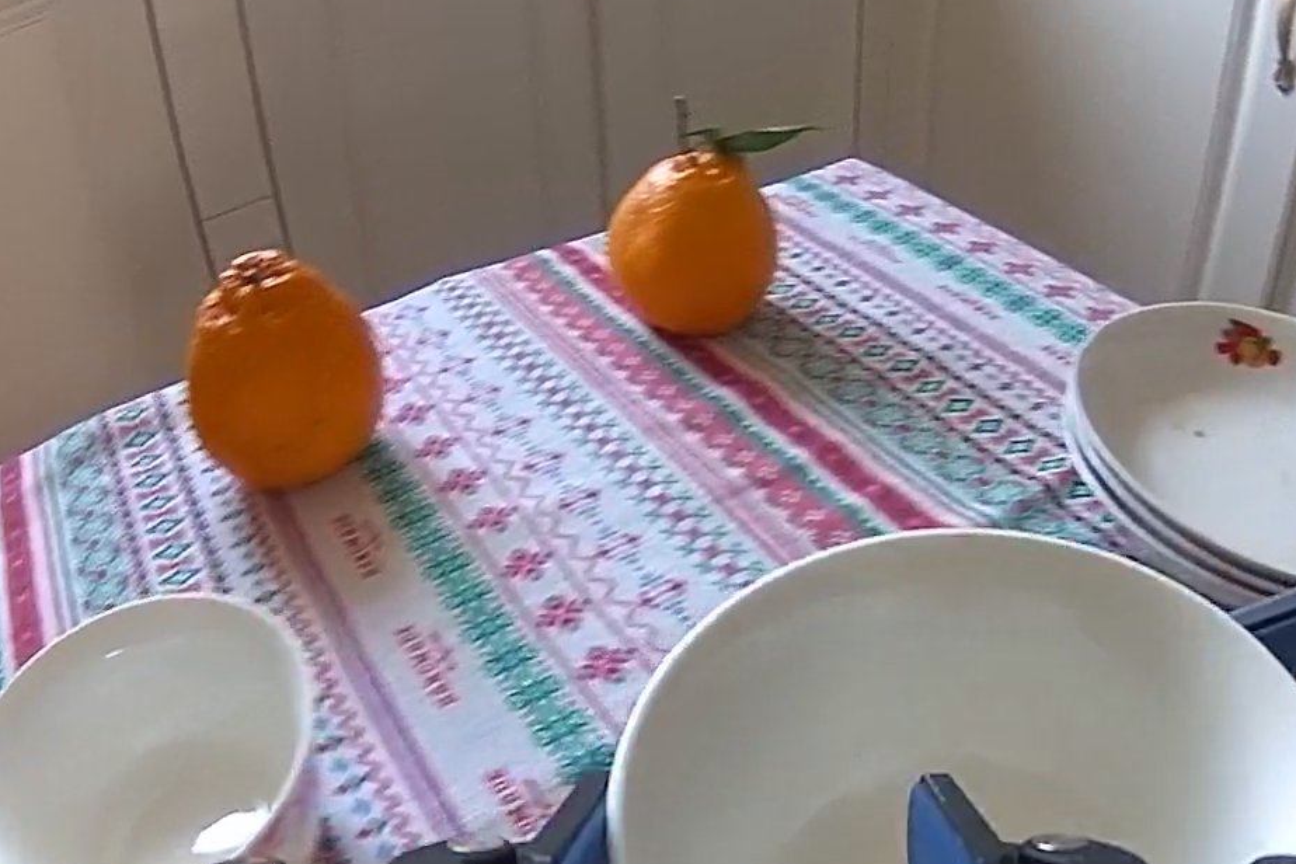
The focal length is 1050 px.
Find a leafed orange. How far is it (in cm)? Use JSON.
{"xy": [693, 244], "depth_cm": 43.8}
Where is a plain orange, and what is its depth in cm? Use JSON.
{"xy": [284, 370], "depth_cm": 34.7}
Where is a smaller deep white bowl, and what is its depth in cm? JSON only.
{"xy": [132, 772], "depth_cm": 26.3}
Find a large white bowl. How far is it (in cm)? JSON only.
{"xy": [982, 728], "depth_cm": 18.1}
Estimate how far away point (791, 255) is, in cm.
54.0
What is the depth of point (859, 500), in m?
0.39
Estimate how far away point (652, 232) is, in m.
0.44
